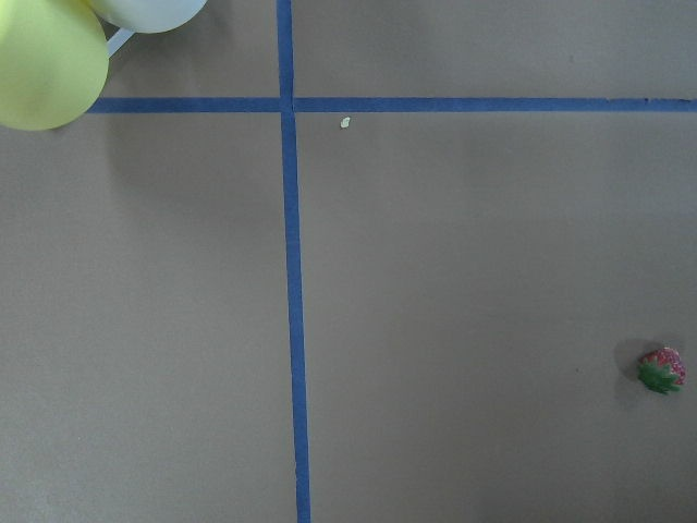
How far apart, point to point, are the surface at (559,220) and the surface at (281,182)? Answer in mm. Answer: The surface at (559,220) and the surface at (281,182) sit about 205 mm from each other.
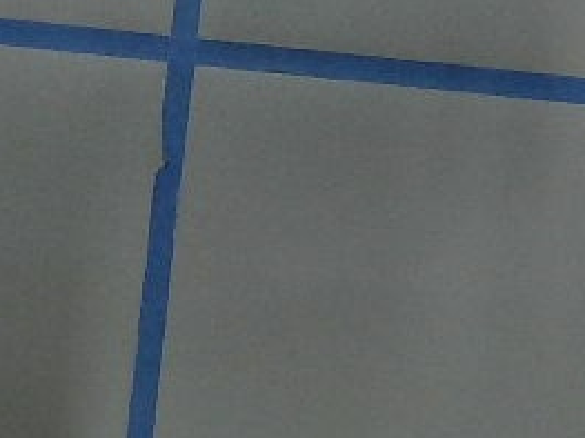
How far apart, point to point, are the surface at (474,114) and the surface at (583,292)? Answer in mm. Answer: The surface at (474,114) and the surface at (583,292) sit about 78 mm from each other.
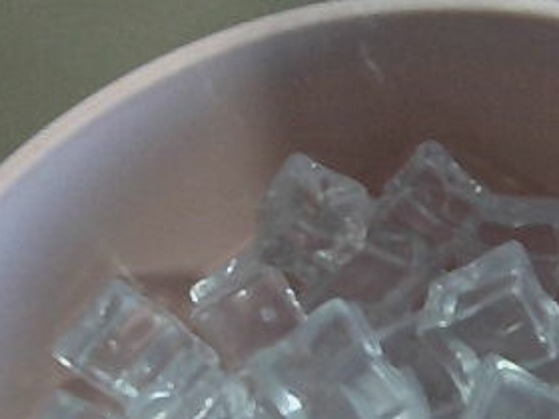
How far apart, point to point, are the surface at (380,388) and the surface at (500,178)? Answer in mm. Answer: The surface at (380,388) and the surface at (500,178) sit about 52 mm from each other.
